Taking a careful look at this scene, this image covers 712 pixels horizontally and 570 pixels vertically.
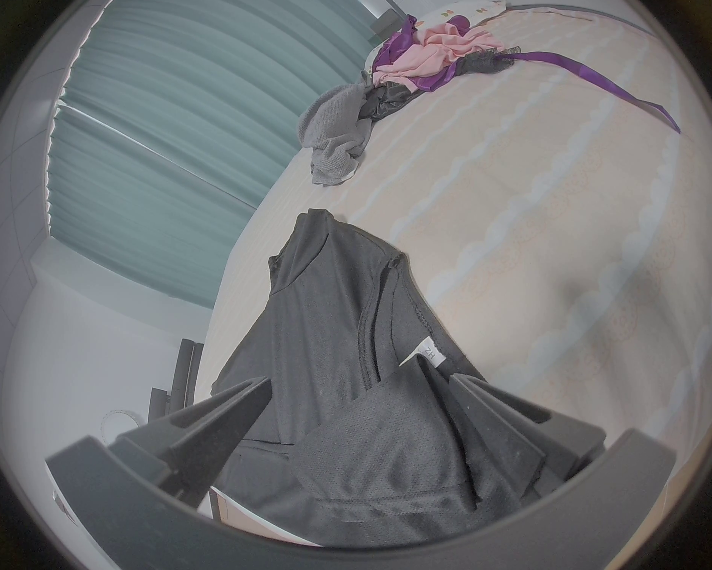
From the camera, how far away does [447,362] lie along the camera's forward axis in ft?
0.358

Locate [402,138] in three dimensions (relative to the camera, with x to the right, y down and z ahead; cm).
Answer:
(7.0, -21.8, 24.6)

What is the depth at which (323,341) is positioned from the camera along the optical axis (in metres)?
0.192

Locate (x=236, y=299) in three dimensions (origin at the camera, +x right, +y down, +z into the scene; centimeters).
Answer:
(-38.0, 4.8, 56.4)

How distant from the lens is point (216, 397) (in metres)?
0.062

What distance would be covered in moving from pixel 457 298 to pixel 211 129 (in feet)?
5.760

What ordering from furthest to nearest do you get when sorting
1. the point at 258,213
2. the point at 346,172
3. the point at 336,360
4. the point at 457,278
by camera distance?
the point at 258,213
the point at 346,172
the point at 336,360
the point at 457,278

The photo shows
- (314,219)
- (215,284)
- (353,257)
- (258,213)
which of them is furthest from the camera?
(215,284)

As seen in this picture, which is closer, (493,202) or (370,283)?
(493,202)

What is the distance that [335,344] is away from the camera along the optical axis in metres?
0.178

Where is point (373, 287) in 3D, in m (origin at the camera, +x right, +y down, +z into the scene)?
(0.016, 0.003, 0.173)

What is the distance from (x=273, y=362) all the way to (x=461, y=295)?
0.246 m

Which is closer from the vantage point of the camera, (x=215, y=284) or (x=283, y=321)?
(x=283, y=321)

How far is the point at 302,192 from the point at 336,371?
46.0 cm

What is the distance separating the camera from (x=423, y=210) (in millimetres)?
171

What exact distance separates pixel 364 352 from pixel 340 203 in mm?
232

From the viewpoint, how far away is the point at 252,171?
127.0 centimetres

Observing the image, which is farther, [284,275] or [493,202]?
[284,275]

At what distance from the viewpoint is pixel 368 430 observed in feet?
0.403

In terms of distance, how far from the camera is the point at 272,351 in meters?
0.260

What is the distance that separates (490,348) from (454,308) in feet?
0.113

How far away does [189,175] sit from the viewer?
3.645ft

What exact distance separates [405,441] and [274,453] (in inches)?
7.00
